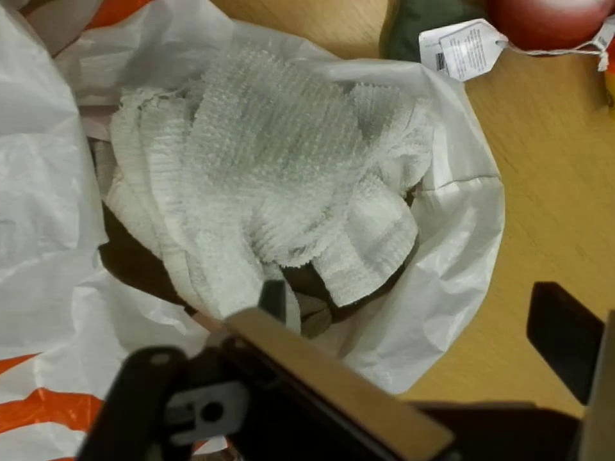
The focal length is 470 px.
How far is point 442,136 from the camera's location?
0.286 m

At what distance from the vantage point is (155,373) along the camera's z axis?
9.9 centimetres

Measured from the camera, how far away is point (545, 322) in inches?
5.93

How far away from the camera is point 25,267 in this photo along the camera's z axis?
21.1 cm

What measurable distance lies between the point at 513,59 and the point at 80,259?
30.0 cm

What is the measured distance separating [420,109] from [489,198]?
0.071 m

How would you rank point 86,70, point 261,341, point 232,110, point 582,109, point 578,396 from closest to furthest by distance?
point 261,341 → point 578,396 → point 232,110 → point 86,70 → point 582,109

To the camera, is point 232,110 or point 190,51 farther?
point 190,51

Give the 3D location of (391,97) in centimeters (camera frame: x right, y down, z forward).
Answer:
(4.7, -7.5, 26.1)

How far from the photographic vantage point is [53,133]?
0.197 m

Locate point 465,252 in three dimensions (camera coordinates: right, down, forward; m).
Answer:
(0.095, 0.013, 0.279)

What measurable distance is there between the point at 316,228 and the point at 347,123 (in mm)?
55

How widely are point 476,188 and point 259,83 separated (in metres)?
0.145

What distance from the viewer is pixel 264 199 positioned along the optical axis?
22.4 cm

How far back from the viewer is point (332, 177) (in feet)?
0.747

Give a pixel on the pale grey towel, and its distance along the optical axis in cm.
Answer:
[268,153], 22.1 cm

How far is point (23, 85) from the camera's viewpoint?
19.2cm

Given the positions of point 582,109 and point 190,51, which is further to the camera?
point 582,109
